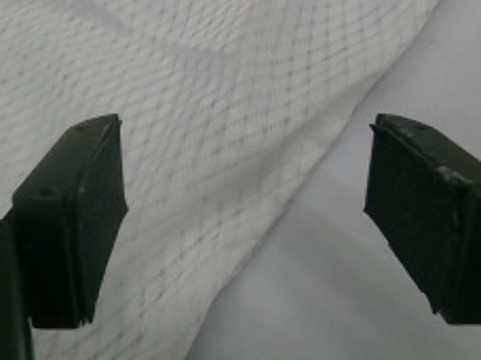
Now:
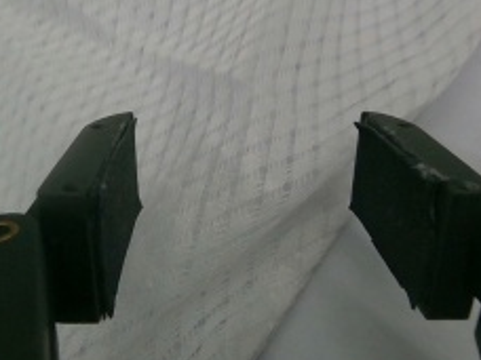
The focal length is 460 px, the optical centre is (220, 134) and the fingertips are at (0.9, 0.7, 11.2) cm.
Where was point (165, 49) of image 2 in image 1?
[173, 36]
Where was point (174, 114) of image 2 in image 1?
[179, 84]
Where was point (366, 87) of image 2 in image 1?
[330, 60]
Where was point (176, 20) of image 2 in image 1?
[182, 13]
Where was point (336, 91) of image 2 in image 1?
[307, 64]
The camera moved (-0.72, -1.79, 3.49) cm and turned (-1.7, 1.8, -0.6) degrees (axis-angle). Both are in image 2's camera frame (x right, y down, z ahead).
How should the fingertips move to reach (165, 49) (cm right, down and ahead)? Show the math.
In image 1: (173, 36)
Lens distortion: small
Without the rotation = (173, 36) rotated by (1.7, -1.8, 0.6) degrees = (159, 21)
Disparity in y = 21 - 49 = -28 px
Pixels from centre = 21 - 134 = -113 px
Depth = (focal length * move down - pixels from centre * move ahead) / disparity = (460 * (-1.79) - (-113) * 3.49) / (-28) = (-823.4 - (-394.37)) / (-28) = -429.03 / (-28) = 15.3 cm
Right of the camera = (x - centre x) * depth / focal length = (165 - 220) * 15.3 / 460 = -1.8 cm
Down from the camera = (y - centre y) * depth / focal length = (49 - 134) * 15.3 / 460 = -2.8 cm
From the fingertips = (right, down, depth) - fingertips = (-1.8, -2.8, 15.3) - (0.9, 0.7, 11.2) = (-2.7, -3.5, 4.1) cm
Would closing now pinch that exact spot? no
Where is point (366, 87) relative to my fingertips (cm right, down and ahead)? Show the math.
In image 1: (330, 60)
Lens distortion: small
Without the rotation = (330, 60) rotated by (1.7, -1.8, 0.6) degrees = (316, 48)
Disparity in x = 316 - 366 = -50 px
Pixels from centre = 316 - 220 = 96 px
Depth = (focal length * move right - pixels from centre * move ahead) / disparity = (460 * (-0.72) - 96 * 3.49) / (-50) = (-331.2 - 335.04) / (-50) = -666.24 / (-50) = 13.3 cm
Right of the camera = (x - centre x) * depth / focal length = (366 - 220) * 13.3 / 460 = 4.2 cm
Down from the camera = (y - centre y) * depth / focal length = (87 - 134) * 13.3 / 460 = -1.4 cm
From the fingertips = (right, down, depth) - fingertips = (4.2, -1.4, 13.3) - (0.9, 0.7, 11.2) = (3.3, -2.1, 2.1) cm
Would closing now pinch that exact spot? no
